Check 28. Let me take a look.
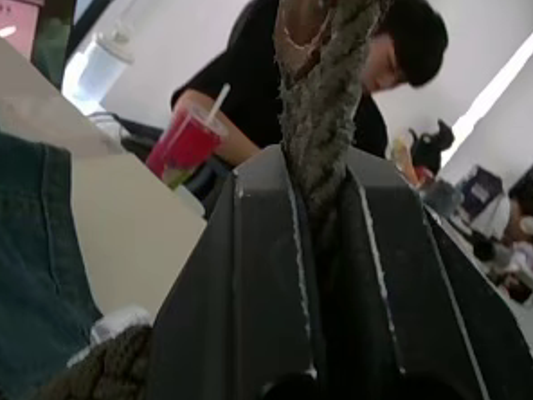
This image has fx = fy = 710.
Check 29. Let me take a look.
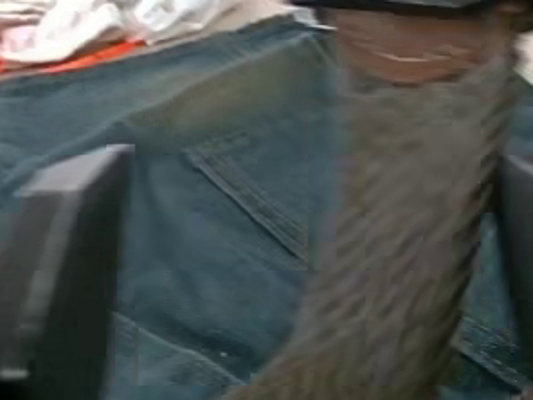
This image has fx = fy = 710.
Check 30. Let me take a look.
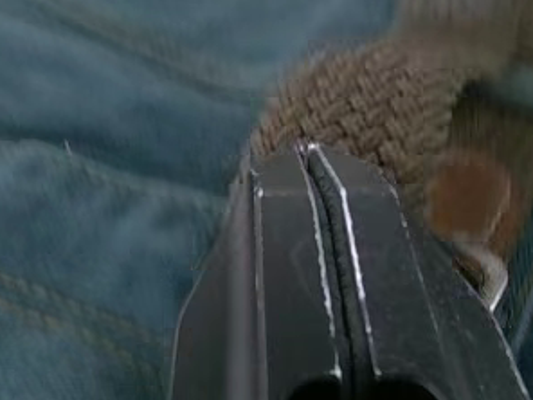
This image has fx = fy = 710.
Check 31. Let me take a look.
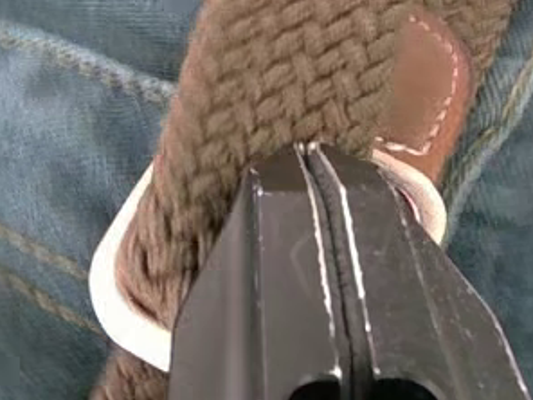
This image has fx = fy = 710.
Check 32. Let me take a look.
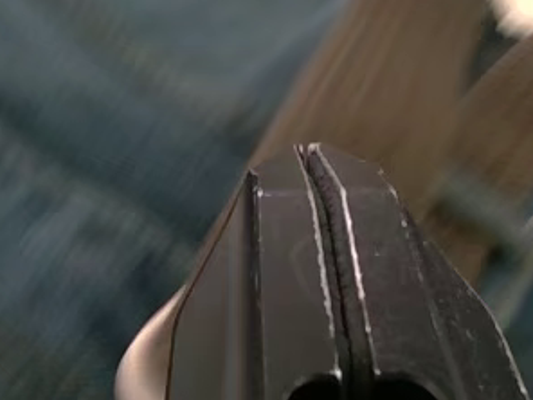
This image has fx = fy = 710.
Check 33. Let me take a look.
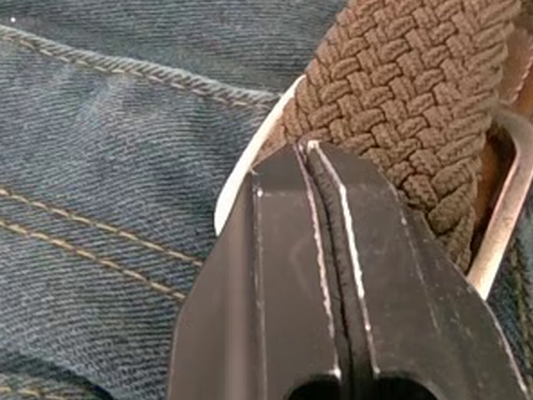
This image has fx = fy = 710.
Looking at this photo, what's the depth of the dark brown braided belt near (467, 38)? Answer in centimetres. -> About 10.2 centimetres
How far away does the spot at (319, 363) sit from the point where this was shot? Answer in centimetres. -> About 6.0 centimetres
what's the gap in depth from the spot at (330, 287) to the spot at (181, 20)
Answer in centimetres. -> About 7.6 centimetres
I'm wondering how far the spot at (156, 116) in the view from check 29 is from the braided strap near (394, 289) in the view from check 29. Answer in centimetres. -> About 26.9 centimetres
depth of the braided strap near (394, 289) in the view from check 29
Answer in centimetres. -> About 10.0 centimetres
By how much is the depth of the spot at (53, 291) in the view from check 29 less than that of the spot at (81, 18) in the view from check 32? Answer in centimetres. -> 12.9 centimetres
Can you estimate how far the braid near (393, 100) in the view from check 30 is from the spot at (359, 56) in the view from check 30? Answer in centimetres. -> About 1.5 centimetres
